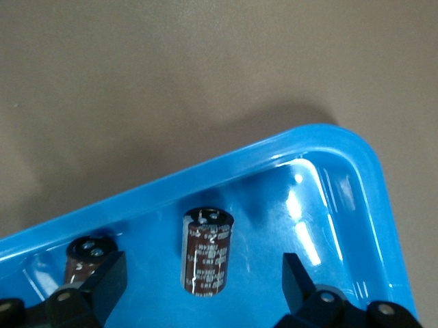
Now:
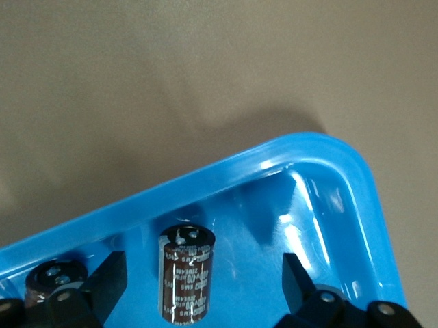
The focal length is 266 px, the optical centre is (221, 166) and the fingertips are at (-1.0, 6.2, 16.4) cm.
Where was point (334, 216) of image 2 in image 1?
[344, 204]
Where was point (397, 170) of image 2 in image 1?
[405, 162]
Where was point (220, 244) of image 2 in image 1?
[237, 226]
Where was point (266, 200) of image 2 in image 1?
[282, 187]
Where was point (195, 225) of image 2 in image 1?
[215, 208]
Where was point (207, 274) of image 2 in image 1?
[226, 251]
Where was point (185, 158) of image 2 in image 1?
[207, 146]
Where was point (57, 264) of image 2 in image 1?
[91, 239]
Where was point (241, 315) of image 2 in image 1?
[254, 293]
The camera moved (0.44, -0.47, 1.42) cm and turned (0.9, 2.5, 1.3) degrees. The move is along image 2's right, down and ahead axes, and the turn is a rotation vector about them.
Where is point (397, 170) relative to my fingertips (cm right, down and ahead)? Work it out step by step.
Match in image 1: (405, 162)
Lens distortion: small
With the camera's turn undone = (405, 162) rotated by (-0.9, -2.5, -1.3) degrees = (388, 162)
Parallax in x = 388 - 397 = -9 px, too small to triangulate
Estimated depth: about 15.3 cm
Right of the camera = (x - centre x) * depth / focal length = (397 - 221) * 15.3 / 266 = 10.1 cm
Down from the camera = (y - centre y) * depth / focal length = (170 - 166) * 15.3 / 266 = 0.2 cm
Offset = (right, down, depth) - fingertips = (10.1, 0.2, 15.3) - (-1.0, 6.2, 16.4) = (11.1, -6.0, -1.1) cm
Would the fingertips close on that exact spot? no
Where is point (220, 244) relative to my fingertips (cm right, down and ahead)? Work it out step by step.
Match in image 1: (237, 226)
Lens distortion: small
With the camera's turn undone = (237, 226) rotated by (-0.9, -2.5, -1.3) degrees = (227, 230)
Parallax in y = 230 - 244 = -14 px
Pixels from centre = 230 - 166 = 64 px
Depth = (focal length * move down - pixels from centre * move ahead) / parallax = (266 * (-0.47) - 64 * 1.42) / (-14) = (-125.02 - 90.88) / (-14) = -215.9 / (-14) = 15.4 cm
Right of the camera = (x - centre x) * depth / focal length = (220 - 221) * 15.4 / 266 = -0.1 cm
Down from the camera = (y - centre y) * depth / focal length = (244 - 166) * 15.4 / 266 = 4.5 cm
Offset = (right, down, depth) - fingertips = (-0.1, 4.5, 15.4) - (-1.0, 6.2, 16.4) = (0.9, -1.7, -1.0) cm
Would the fingertips close on that exact spot? maybe
